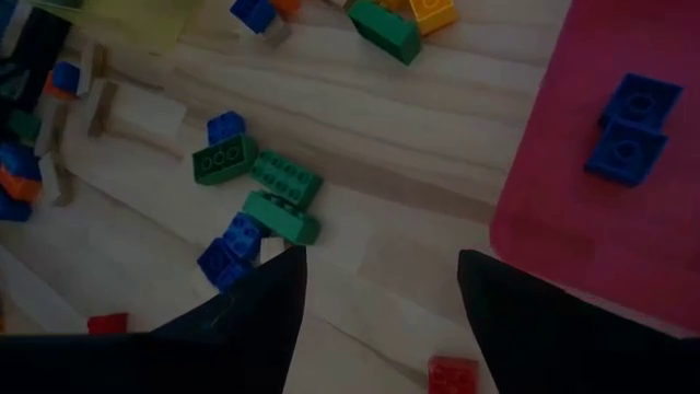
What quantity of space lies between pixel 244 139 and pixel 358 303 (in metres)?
0.187

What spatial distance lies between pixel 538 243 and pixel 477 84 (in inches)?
5.33

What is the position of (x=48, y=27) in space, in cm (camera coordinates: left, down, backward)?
(45.8, -25.7, -53.0)

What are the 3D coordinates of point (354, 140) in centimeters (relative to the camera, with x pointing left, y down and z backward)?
(-0.1, -5.3, -32.5)

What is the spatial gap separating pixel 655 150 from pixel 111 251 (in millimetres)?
521

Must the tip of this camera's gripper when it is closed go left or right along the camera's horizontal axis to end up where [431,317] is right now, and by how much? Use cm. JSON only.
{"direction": "right", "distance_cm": 4.9}

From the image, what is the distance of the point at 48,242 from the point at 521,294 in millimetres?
583

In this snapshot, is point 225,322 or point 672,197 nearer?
point 225,322

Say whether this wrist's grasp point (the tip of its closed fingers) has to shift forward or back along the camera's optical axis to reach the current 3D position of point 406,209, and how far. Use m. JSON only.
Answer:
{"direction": "forward", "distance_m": 0.186}

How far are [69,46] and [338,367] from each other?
23.75 inches

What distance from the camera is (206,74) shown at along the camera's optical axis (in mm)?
411

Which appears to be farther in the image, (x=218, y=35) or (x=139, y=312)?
(x=218, y=35)

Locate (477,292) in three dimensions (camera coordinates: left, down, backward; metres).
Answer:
(-0.032, 0.024, -0.093)

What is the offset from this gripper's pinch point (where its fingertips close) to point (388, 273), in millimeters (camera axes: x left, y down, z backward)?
(-18, 42, -182)

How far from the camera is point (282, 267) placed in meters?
0.088

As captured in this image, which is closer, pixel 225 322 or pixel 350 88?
pixel 225 322

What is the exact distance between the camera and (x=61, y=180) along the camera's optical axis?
464 mm

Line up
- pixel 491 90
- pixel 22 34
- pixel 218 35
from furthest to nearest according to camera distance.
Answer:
pixel 22 34
pixel 218 35
pixel 491 90

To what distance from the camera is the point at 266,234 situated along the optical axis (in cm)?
32.9

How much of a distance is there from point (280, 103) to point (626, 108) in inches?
11.34

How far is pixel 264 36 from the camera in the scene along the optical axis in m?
0.381

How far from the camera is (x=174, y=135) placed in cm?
41.2

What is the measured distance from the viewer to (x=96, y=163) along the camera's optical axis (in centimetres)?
45.5

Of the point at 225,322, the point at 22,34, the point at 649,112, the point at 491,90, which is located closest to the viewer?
the point at 225,322

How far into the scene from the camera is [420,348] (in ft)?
0.890

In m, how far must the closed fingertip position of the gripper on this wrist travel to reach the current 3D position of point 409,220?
0.187

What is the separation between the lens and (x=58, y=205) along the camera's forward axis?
46.2cm
